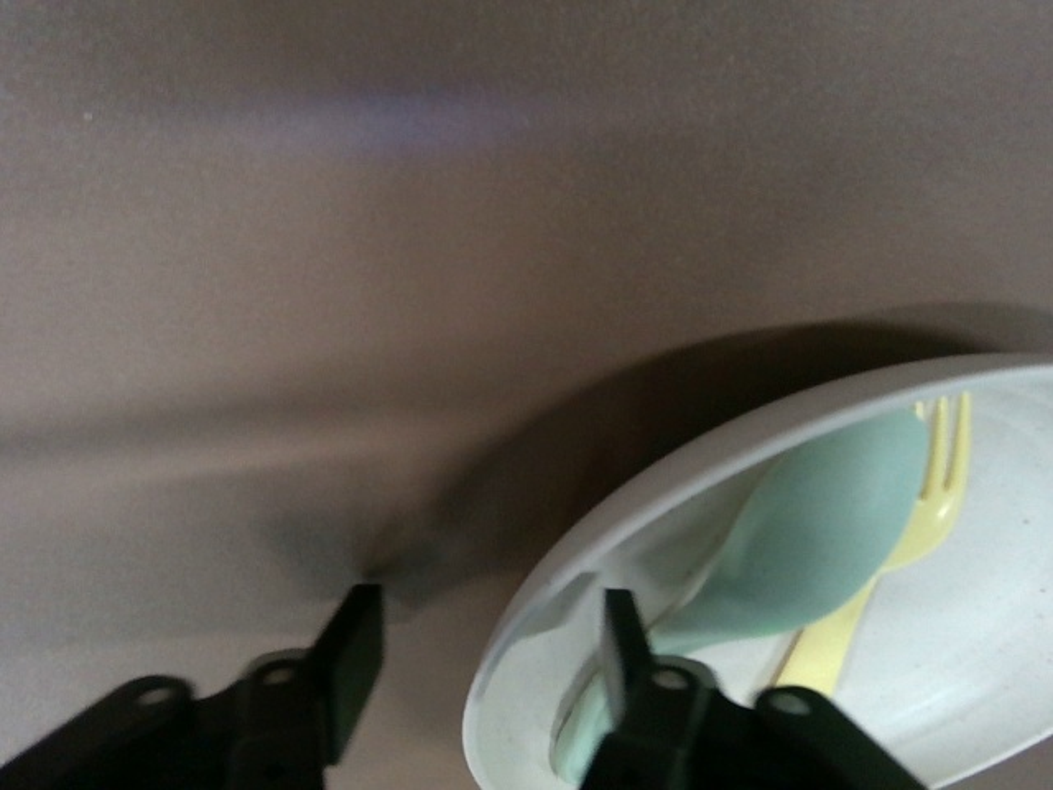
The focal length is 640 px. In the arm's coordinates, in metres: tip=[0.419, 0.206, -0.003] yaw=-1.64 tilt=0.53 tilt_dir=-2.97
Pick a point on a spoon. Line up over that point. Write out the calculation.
Spoon: pixel (820, 522)
Where the gripper would land: (491, 643)
Error right in the picture ~ 0.063 m
Error up in the picture ~ 0.057 m
Picture right, in the arm's axes = (cos(yaw), sin(yaw)) = (cos(-1.64), sin(-1.64)) = (-0.069, -0.998)
Picture up, in the arm's axes = (-sin(yaw), cos(yaw)) = (0.998, -0.069)
Move = error right * picture right + error up * picture up = 0.063 * (-0.069, -0.998) + 0.057 * (0.998, -0.069) = (0.053, -0.067) m
New position = tip + move = (0.419, 0.206) + (0.053, -0.067) = (0.472, 0.139) m
Length of the move = sqrt(0.053**2 + (-0.067)**2) = 0.085 m
Lined up already (within 0.02 m)? 0.085 >= 0.02, so no
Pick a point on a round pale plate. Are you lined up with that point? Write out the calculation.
Round pale plate: pixel (948, 670)
Where the gripper would land: (491, 643)
Error right in the picture ~ 0.151 m
Error up in the picture ~ -0.052 m
Picture right, in the arm's axes = (cos(yaw), sin(yaw)) = (cos(-1.64), sin(-1.64)) = (-0.069, -0.998)
Picture up, in the arm's axes = (-sin(yaw), cos(yaw)) = (0.998, -0.069)
Move = error right * picture right + error up * picture up = 0.151 * (-0.069, -0.998) + (-0.052) * (0.998, -0.069) = (-0.062, -0.147) m
New position = tip + move = (0.419, 0.206) + (-0.062, -0.147) = (0.357, 0.059) m
Length of the move = sqrt((-0.062)**2 + (-0.147)**2) = 0.160 m
Lined up (within 0.02 m)? 0.160 >= 0.02, so no
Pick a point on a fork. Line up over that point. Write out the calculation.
Fork: pixel (813, 662)
Where the gripper would land: (491, 643)
Error right in the picture ~ 0.099 m
Error up in the picture ~ -0.034 m
Picture right, in the arm's axes = (cos(yaw), sin(yaw)) = (cos(-1.64), sin(-1.64)) = (-0.069, -0.998)
Picture up, in the arm's axes = (-sin(yaw), cos(yaw)) = (0.998, -0.069)
Move = error right * picture right + error up * picture up = 0.099 * (-0.069, -0.998) + (-0.034) * (0.998, -0.069) = (-0.041, -0.096) m
New position = tip + move = (0.419, 0.206) + (-0.041, -0.096) = (0.378, 0.110) m
Length of the move = sqrt((-0.041)**2 + (-0.096)**2) = 0.104 m
Lined up already (within 0.02 m)? 0.104 >= 0.02, so no
